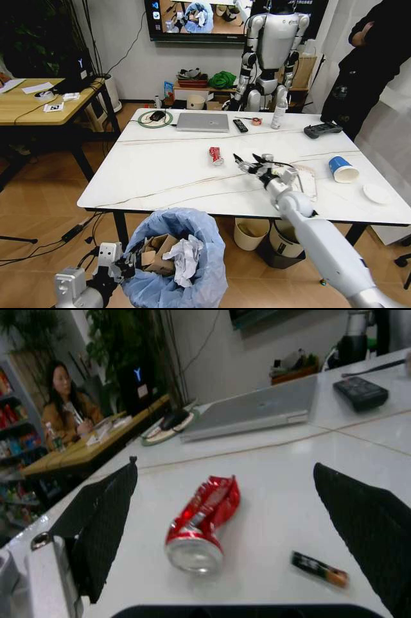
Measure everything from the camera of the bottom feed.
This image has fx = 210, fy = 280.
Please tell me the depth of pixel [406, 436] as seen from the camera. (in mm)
about 257 millimeters
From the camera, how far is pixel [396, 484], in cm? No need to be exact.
about 21 centimeters
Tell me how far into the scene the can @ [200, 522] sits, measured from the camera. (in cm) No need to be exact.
about 21 centimeters
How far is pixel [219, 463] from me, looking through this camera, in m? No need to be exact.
about 0.40 meters
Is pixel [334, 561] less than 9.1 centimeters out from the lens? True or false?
false
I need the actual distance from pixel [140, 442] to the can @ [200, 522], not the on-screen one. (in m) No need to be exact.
about 0.59 meters
